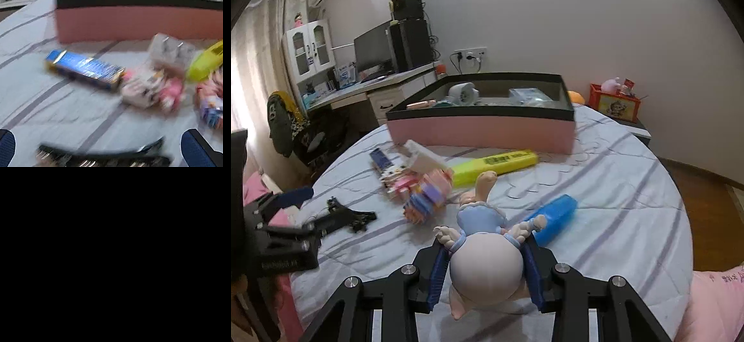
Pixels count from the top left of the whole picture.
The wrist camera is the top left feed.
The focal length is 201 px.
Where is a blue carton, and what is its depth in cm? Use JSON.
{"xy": [83, 70], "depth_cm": 18.5}
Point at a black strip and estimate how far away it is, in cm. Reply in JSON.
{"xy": [104, 163], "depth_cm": 12.2}
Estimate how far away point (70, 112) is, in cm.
16.4
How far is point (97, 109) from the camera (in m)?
0.167
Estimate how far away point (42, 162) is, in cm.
12.7
